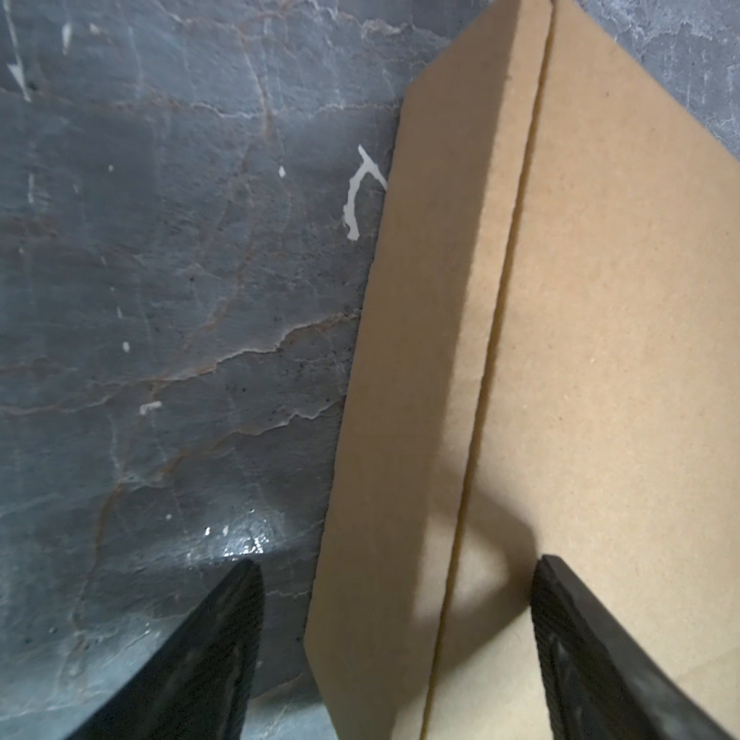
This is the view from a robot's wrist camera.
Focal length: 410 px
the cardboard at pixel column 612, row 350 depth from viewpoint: 103 millimetres
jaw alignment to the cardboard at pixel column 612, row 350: Right by 53 millimetres, up by 42 millimetres
